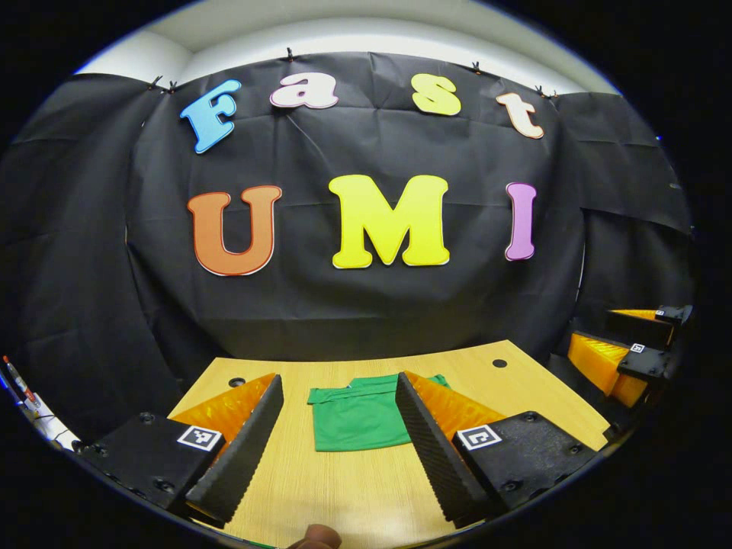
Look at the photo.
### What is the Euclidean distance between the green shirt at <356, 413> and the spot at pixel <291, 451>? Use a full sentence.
As the crow flies, the green shirt at <356, 413> to the spot at pixel <291, 451> is 20.1 cm.

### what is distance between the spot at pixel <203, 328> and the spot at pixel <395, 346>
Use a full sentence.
The distance of the spot at pixel <203, 328> from the spot at pixel <395, 346> is about 65.7 cm.

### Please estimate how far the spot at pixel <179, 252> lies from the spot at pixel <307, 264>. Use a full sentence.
The segment joining the spot at pixel <179, 252> and the spot at pixel <307, 264> has a length of 45.1 cm.

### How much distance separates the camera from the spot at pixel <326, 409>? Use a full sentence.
From the viewpoint of this photo, the spot at pixel <326, 409> is 54.2 cm away.

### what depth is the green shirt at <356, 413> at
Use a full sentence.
The green shirt at <356, 413> lies at roughly 52.6 cm from the camera.

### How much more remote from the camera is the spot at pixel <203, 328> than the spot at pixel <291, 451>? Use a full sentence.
Seen from the camera, the spot at pixel <203, 328> lies further off than the spot at pixel <291, 451> by about 29.4 cm.

